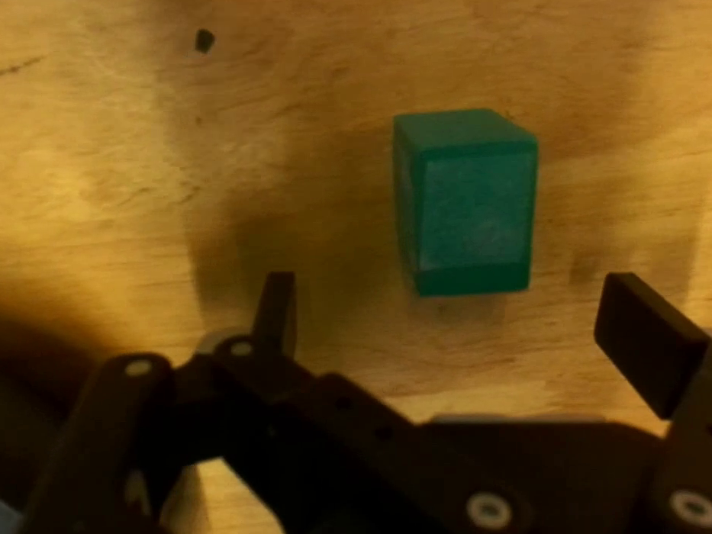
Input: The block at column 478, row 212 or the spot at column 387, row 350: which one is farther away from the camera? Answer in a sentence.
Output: From the camera's viewpoint, the farther of the block at column 478, row 212 and the spot at column 387, row 350 is the spot at column 387, row 350.
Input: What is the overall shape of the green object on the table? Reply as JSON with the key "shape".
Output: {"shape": "rectangular block"}
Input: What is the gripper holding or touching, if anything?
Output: Nothing; its jaws are open
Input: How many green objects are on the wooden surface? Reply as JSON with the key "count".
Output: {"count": 1}
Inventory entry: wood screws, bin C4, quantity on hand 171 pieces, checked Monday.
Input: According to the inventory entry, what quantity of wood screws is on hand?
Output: 171 pieces
